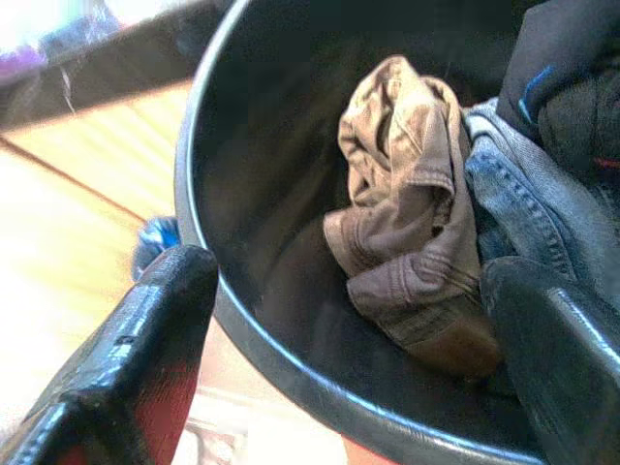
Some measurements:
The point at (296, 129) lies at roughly 278 millimetres from the camera.
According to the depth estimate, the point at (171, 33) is 478 millimetres from the camera.
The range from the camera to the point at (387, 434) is 101 millimetres.
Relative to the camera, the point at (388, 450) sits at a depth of 99 millimetres.
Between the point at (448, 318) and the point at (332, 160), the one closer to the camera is the point at (448, 318).
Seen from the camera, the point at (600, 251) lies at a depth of 219 millimetres.
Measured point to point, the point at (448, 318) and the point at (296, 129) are 163 millimetres apart.
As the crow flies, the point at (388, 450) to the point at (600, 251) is 193 millimetres.
